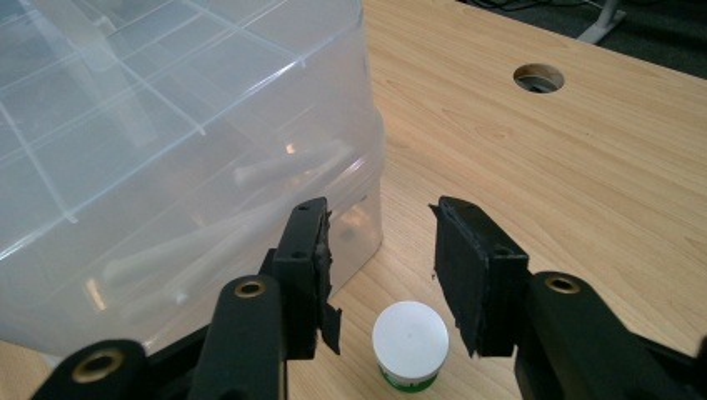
Input: Range to the small white-capped jar near column 412, row 339? I need it in millimeters. No need to be exact.
Output: 189 millimetres
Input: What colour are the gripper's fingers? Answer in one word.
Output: Black
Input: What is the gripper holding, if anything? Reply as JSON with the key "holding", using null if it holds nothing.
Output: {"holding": null}
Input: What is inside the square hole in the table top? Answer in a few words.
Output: The hole is round, not square.
